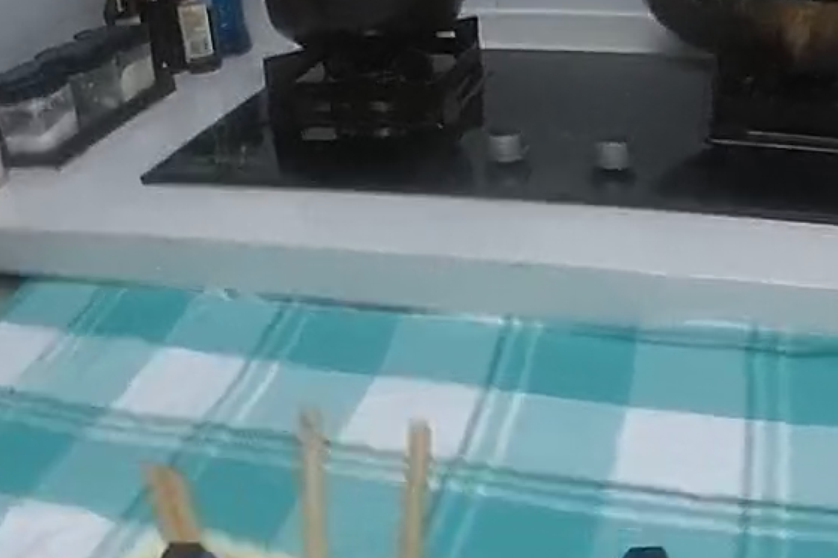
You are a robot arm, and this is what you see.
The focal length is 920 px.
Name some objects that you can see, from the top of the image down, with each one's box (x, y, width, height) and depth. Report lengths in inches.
- spice jar: [109, 25, 48, 80]; 39.3 in
- spice jar: [69, 27, 55, 88]; 36.7 in

